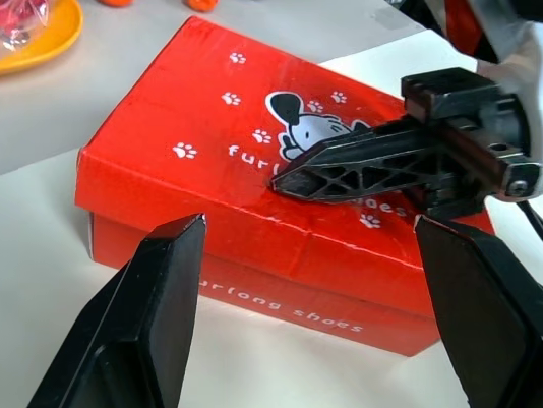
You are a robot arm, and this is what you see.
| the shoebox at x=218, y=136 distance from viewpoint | 189mm |
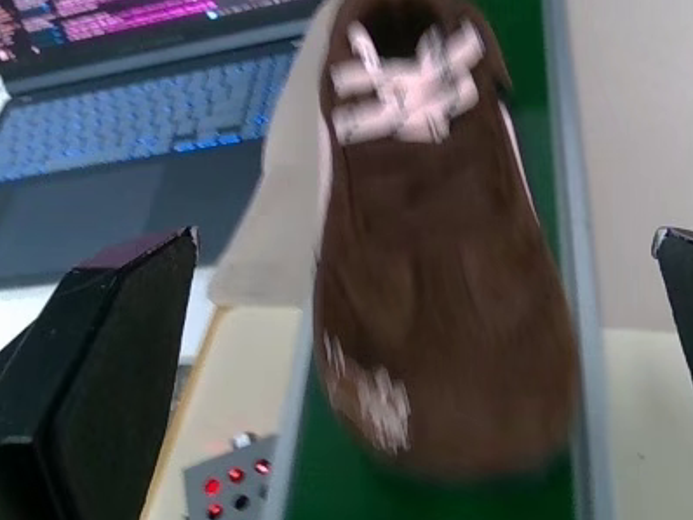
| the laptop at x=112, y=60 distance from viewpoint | 602mm |
